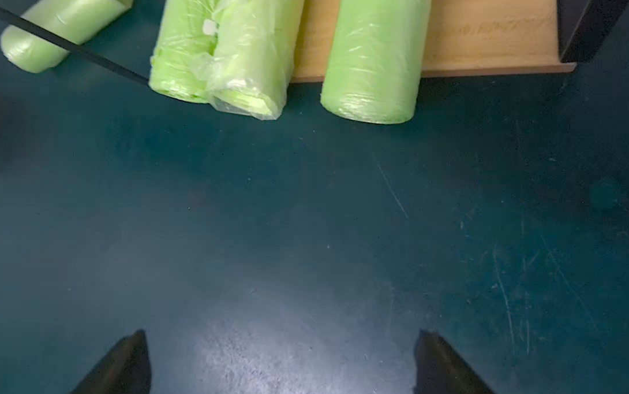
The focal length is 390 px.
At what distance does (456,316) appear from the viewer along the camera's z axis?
228 mm

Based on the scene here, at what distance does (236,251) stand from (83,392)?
0.205m

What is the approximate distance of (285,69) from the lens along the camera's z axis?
238 mm

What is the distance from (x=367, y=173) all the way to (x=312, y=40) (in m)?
0.095

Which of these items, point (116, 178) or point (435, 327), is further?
point (116, 178)

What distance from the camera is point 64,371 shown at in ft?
1.059

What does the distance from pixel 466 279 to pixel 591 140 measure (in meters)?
0.091

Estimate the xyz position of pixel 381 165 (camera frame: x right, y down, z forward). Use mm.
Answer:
(40, -20, 249)

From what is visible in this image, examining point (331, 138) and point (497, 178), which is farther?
point (331, 138)

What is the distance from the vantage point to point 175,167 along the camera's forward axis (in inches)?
12.00

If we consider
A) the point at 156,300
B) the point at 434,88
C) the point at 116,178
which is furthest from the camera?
the point at 116,178

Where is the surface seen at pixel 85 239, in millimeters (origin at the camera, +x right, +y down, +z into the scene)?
(-205, 35, 332)

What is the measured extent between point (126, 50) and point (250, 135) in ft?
0.557

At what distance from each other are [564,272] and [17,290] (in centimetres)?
43.6

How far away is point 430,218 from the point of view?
0.236 meters

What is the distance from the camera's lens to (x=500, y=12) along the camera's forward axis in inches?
8.75

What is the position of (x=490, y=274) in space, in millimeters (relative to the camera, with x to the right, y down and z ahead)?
(90, 35, 224)

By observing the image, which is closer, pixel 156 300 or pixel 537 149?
pixel 537 149

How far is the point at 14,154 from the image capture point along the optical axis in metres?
0.387

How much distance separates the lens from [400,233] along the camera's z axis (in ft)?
0.790

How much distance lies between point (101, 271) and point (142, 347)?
266mm

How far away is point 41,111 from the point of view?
379mm

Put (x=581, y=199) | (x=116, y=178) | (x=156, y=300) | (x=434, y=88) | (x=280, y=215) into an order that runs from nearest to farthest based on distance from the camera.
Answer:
(x=581, y=199)
(x=434, y=88)
(x=280, y=215)
(x=156, y=300)
(x=116, y=178)
